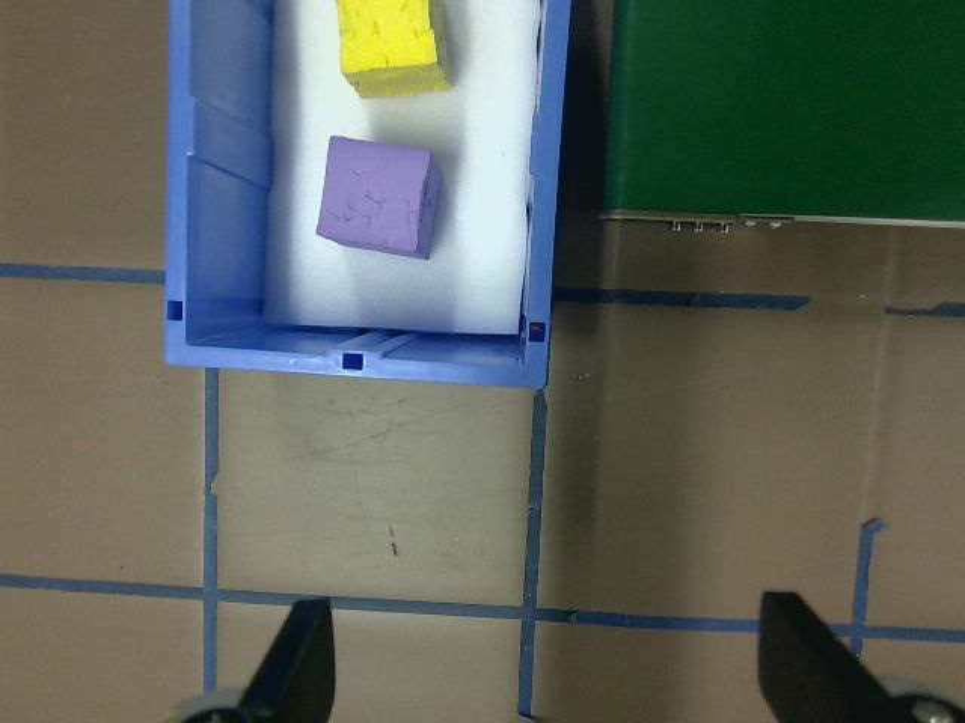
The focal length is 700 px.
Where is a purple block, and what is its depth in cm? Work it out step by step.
Position in the image: (380, 196)
Endpoints: (325, 189), (435, 205)
Size in the image = √((435 − 325)² + (205 − 189)²) = 111 px
Physical size ≈ 7.1 cm
Distance = focal length × physical size / size in the image = 700 × 7.1 / 111 = 44.8 cm
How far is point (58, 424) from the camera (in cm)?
57.8
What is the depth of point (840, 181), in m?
0.427
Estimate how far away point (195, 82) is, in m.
0.390
